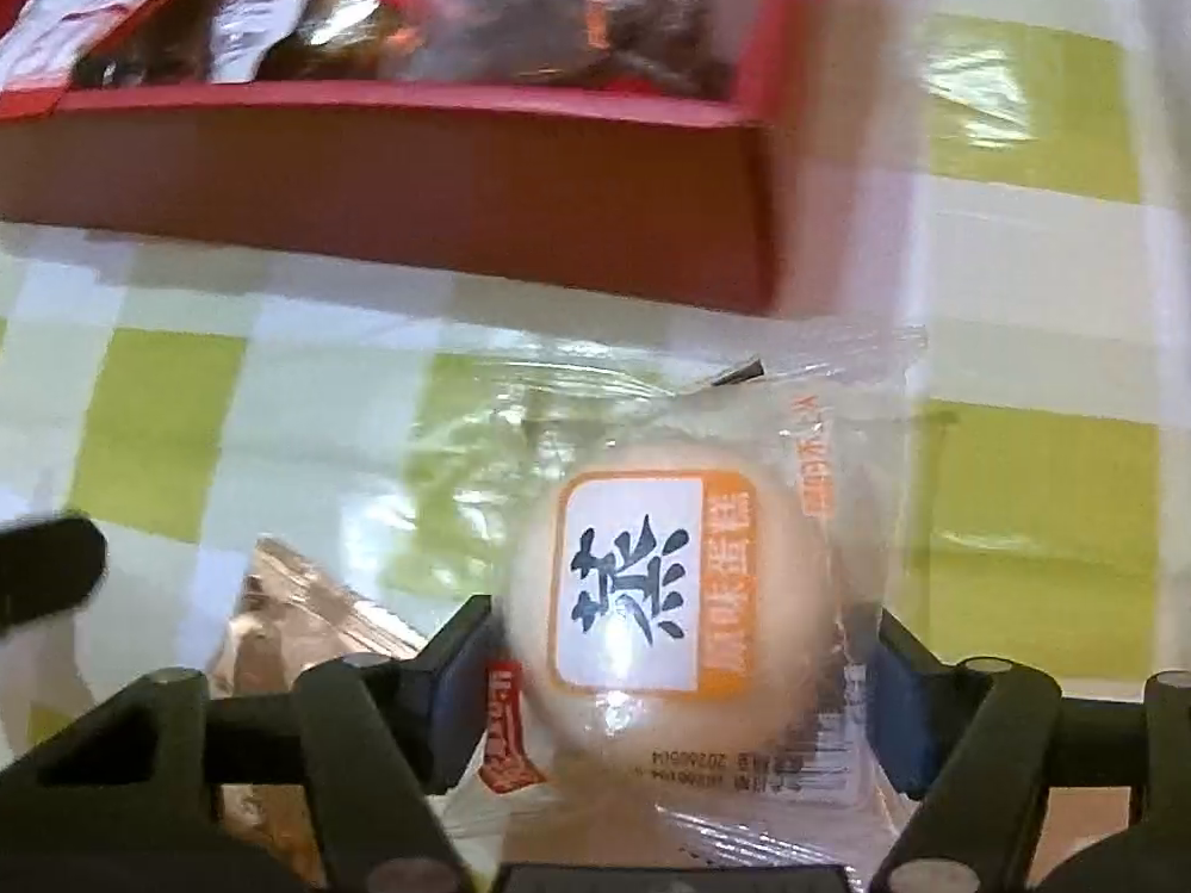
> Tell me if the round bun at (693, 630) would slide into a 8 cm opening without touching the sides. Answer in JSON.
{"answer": true}
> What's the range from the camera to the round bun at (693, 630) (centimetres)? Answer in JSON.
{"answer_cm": 12}
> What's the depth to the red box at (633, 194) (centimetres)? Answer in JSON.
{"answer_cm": 15}
